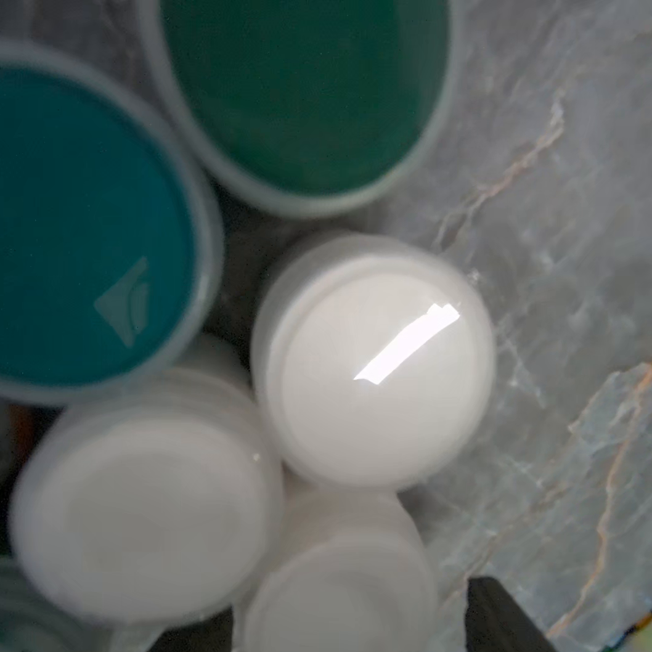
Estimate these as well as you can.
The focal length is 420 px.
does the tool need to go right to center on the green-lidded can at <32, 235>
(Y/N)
N

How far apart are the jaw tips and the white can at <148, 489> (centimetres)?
approximately 6.1 centimetres

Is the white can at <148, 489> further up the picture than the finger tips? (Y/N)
Y

